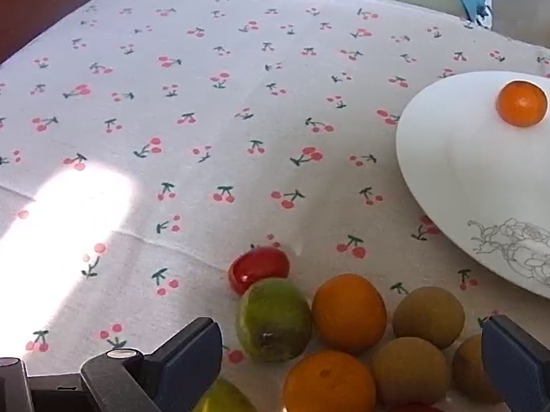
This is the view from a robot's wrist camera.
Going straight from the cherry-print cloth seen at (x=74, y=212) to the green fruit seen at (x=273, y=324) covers 12.2 cm.
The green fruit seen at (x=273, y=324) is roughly 2.8 cm across.
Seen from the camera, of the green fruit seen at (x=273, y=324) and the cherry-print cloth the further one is the cherry-print cloth.
